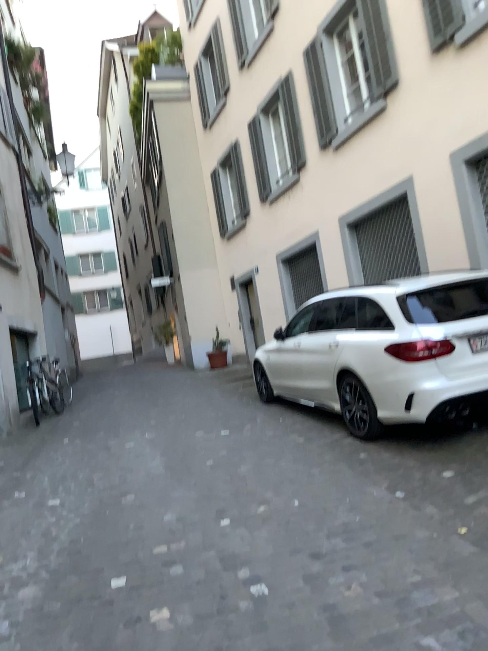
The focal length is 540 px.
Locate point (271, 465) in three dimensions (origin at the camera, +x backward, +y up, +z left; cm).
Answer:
(-479, -130, -26)

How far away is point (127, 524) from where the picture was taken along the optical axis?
379 cm

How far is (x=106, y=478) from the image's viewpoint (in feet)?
16.4

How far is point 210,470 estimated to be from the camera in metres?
4.85

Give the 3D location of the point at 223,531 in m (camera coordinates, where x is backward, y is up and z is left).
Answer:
(-3.46, -1.36, 0.12)

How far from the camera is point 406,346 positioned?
4.46 meters

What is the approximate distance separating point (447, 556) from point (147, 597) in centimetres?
155

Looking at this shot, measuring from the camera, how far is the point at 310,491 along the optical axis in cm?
403

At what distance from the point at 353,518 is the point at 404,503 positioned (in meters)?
0.39

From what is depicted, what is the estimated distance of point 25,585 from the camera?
3.05 m

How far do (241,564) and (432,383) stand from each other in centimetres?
214

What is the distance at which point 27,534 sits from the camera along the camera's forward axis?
3.83 m

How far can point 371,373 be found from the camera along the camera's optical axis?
473 cm

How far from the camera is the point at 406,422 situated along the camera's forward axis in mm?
4480

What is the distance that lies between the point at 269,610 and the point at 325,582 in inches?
13.6

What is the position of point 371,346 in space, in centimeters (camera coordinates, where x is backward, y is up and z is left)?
(-483, -24, -114)
